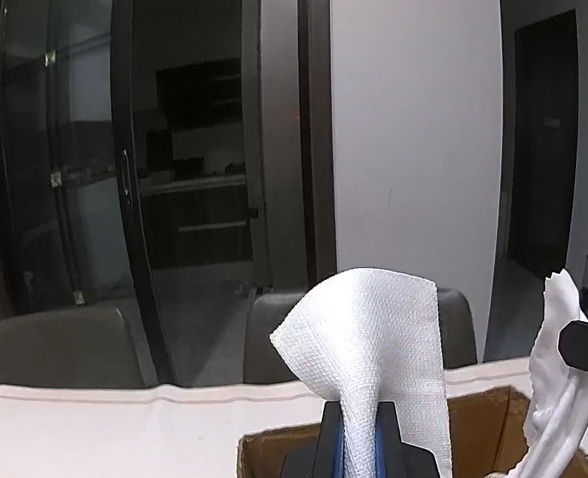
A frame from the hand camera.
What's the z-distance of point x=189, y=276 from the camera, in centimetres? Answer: 320.4
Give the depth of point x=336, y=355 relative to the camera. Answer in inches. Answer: 4.7
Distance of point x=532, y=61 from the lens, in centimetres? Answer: 262.5
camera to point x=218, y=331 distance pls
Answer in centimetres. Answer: 227.3
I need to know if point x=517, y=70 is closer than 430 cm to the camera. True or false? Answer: True
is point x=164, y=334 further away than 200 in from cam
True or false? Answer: False
